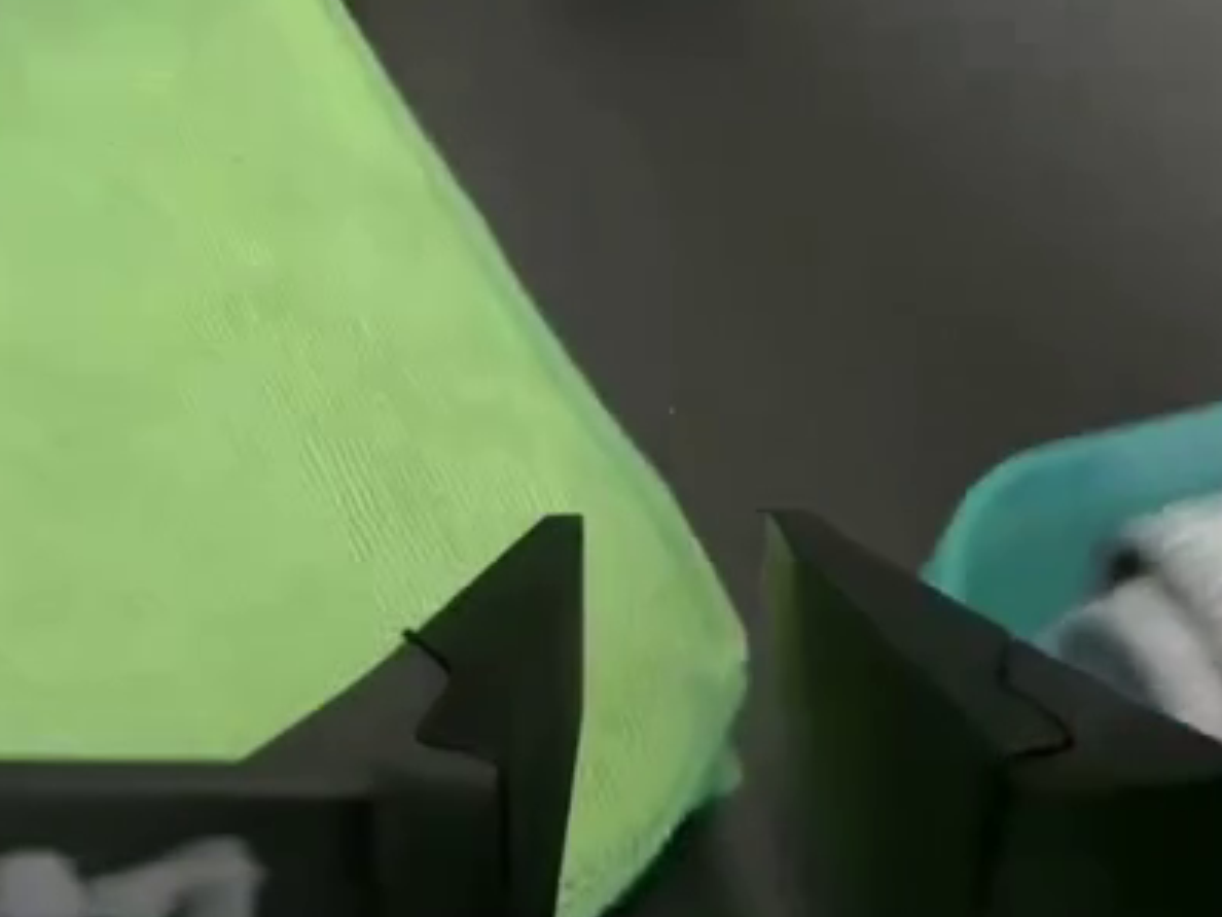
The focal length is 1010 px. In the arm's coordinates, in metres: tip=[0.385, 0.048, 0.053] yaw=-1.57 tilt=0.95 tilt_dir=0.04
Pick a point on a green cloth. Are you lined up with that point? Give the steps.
Green cloth: pixel (87, 396)
Spot straight below the gripper: (666, 723)
Offset right in the image: about -0.113 m
Offset up in the image: about 0.064 m
Image right, in the arm's axes = (cos(yaw), sin(yaw)) = (cos(-1.57), sin(-1.57)) = (0.001, -1.000)
Image up, in the arm's axes = (-sin(yaw), cos(yaw)) = (1.000, 0.001)
Move = offset right * image right + offset up * image up = -0.113 * (0.001, -1.000) + 0.064 * (1.000, 0.001) = (0.064, 0.113) m
New position = tip + move = (0.385, 0.048) + (0.064, 0.113) = (0.449, 0.161) m
Distance to move = sqrt(0.064^2 + 0.113^2) = 0.130 m
Lined up (within 0.02 m)? 0.130 >= 0.02, so no
